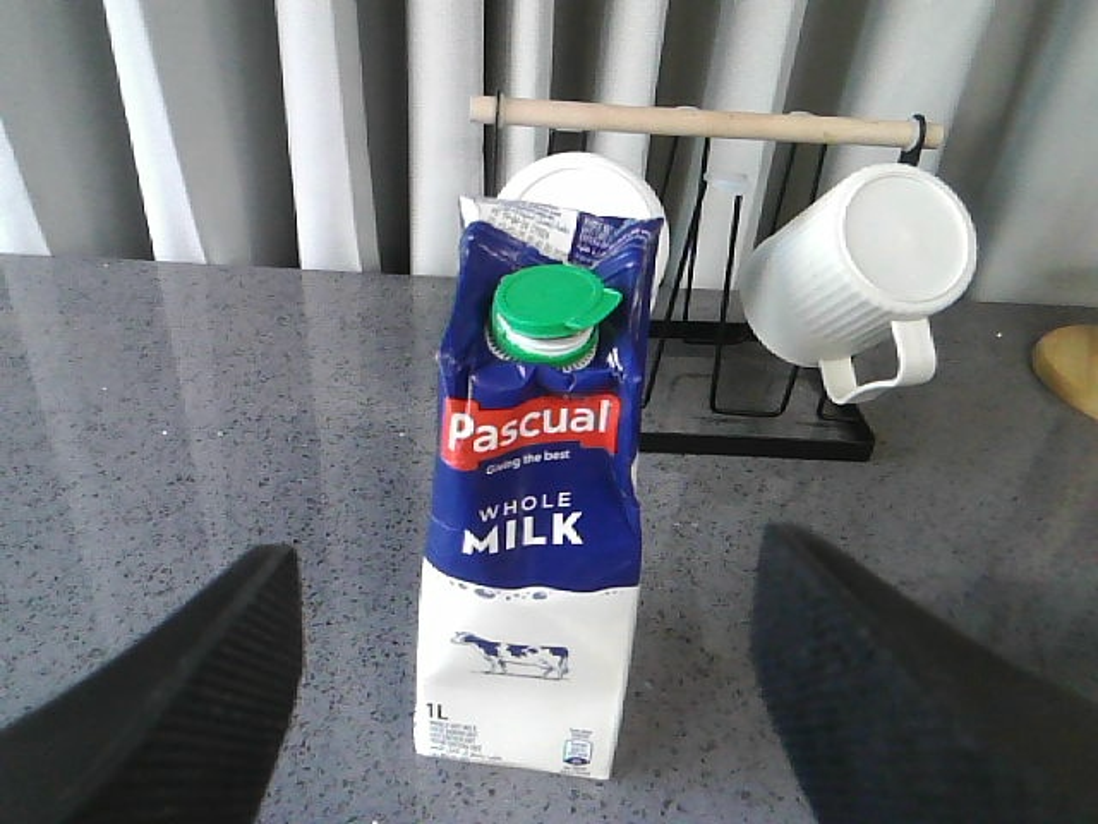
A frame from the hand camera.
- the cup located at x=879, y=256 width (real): 0.112 m
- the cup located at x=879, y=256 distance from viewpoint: 0.385 m
